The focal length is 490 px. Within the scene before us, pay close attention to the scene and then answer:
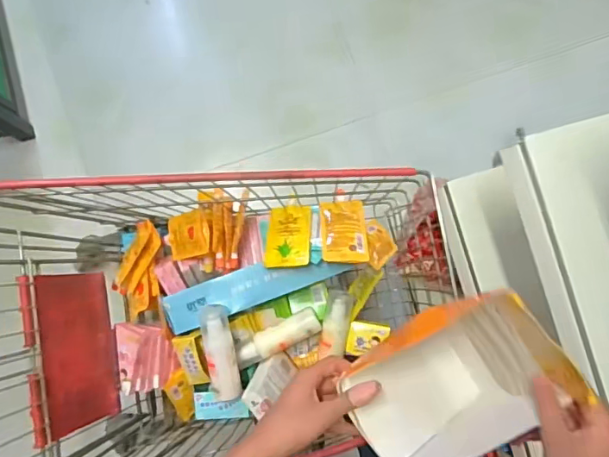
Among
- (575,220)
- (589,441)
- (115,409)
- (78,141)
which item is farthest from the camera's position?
(78,141)

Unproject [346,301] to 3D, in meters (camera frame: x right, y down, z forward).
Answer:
(0.070, 0.122, 0.826)

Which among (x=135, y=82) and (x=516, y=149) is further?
(x=135, y=82)

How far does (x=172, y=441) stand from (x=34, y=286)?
13.63 inches

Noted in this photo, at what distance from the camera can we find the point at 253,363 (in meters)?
0.832

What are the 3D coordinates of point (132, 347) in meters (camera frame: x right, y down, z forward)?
(-0.271, 0.188, 0.773)

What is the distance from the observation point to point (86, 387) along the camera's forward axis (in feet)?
2.332

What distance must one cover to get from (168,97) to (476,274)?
3.126ft

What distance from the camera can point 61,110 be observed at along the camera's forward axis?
1.388 metres

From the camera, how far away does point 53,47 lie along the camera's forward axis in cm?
141.7

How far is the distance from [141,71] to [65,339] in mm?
949

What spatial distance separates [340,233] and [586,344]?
1.212ft

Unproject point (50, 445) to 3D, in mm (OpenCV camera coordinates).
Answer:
(-334, 285, 641)

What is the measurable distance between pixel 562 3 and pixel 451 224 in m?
1.531

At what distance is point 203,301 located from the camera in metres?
0.780

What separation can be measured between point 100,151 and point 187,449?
3.026ft

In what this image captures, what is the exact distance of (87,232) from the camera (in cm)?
125.4

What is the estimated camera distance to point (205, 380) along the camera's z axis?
812 mm

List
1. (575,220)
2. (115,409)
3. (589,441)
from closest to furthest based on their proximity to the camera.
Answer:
(589,441) < (575,220) < (115,409)

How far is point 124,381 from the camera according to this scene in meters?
0.779

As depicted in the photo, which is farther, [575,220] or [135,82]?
[135,82]

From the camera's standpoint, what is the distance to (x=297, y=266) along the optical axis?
30.49 inches
